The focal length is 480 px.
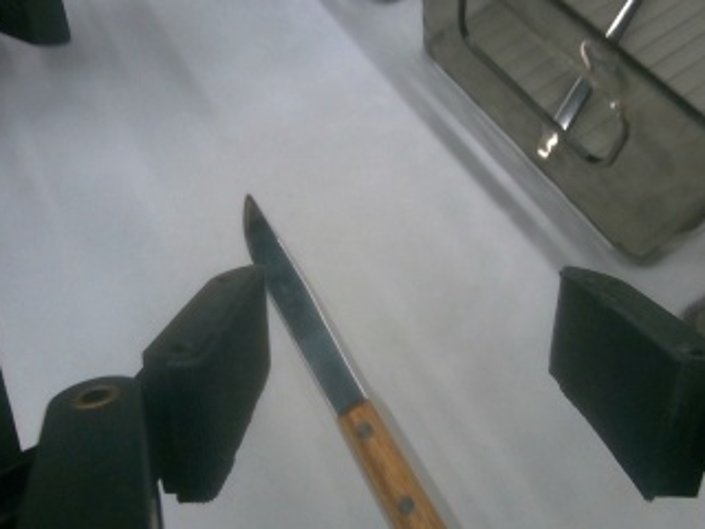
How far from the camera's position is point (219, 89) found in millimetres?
249

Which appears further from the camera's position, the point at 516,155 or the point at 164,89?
the point at 164,89

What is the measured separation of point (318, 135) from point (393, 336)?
0.104 meters

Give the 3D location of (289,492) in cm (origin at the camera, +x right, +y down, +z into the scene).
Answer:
(-2.3, 8.3, 17.4)

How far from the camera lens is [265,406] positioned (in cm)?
18.6

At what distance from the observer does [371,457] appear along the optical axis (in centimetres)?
16.5

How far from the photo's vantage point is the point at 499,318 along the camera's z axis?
0.186 meters

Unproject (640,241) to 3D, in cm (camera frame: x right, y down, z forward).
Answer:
(10.6, -0.8, 17.3)

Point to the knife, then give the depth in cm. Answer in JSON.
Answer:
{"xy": [331, 364], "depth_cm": 18.5}

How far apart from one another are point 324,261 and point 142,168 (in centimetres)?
10.6

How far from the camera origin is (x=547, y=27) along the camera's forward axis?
14.8 cm

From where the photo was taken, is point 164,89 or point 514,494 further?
point 164,89

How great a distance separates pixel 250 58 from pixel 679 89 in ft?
0.682

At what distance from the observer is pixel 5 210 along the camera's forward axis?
0.238 meters

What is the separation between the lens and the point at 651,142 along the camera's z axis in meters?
0.139

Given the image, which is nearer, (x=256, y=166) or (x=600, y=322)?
(x=600, y=322)

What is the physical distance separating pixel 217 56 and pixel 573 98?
0.596ft

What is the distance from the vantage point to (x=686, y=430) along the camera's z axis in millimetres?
67
